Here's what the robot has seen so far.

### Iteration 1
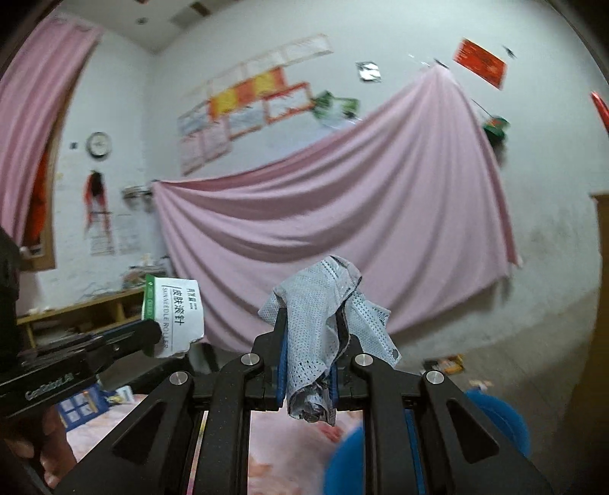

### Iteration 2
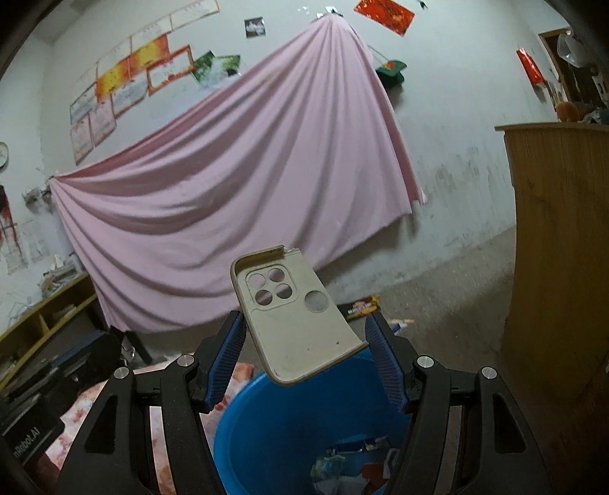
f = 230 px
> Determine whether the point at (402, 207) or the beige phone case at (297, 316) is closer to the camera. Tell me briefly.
the beige phone case at (297, 316)
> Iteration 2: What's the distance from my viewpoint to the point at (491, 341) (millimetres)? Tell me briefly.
Estimated at 601 mm.
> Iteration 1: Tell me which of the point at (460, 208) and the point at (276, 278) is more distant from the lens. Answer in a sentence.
The point at (276, 278) lies farther out.
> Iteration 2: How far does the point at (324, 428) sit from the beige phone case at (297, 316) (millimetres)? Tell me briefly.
Estimated: 381 mm.
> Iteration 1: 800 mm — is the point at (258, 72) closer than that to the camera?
No
